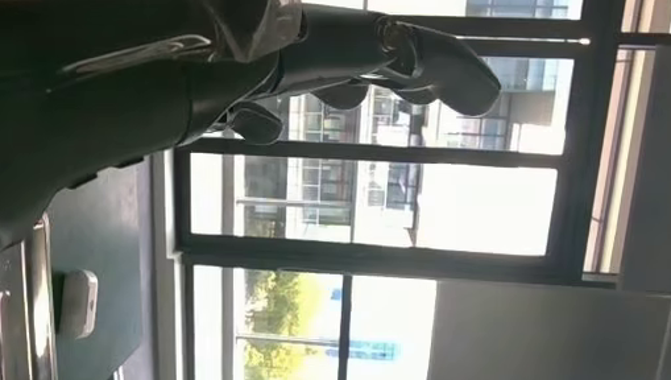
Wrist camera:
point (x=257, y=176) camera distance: 300.6 cm.
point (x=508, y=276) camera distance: 282.8 cm.
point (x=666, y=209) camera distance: 256.9 cm.
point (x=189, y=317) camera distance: 321.3 cm.
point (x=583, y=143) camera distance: 264.9 cm.
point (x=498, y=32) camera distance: 266.2 cm.
